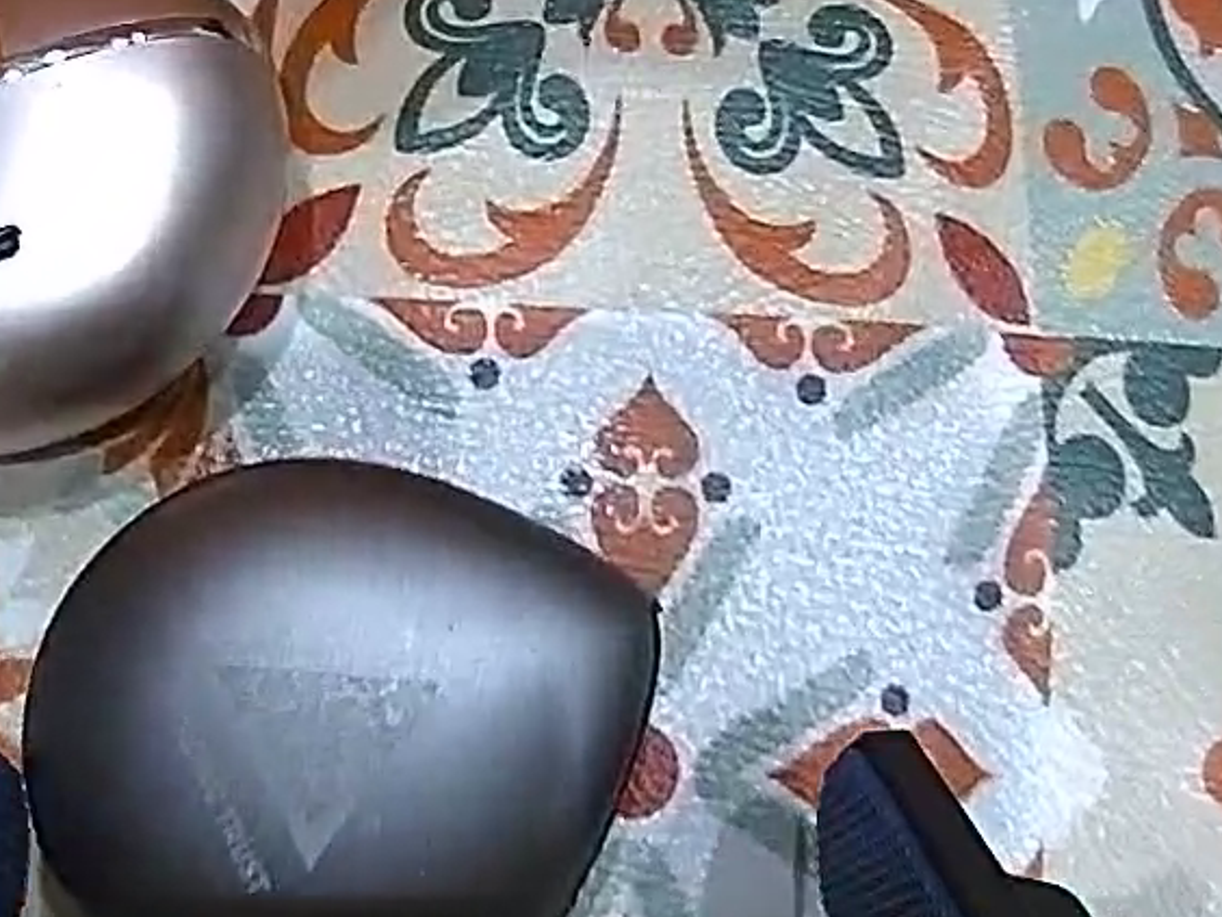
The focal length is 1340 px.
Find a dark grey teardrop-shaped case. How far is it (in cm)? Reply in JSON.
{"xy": [334, 714], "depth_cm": 11.2}
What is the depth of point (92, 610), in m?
0.118
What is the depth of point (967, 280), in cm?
14.5
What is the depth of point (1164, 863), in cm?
12.7
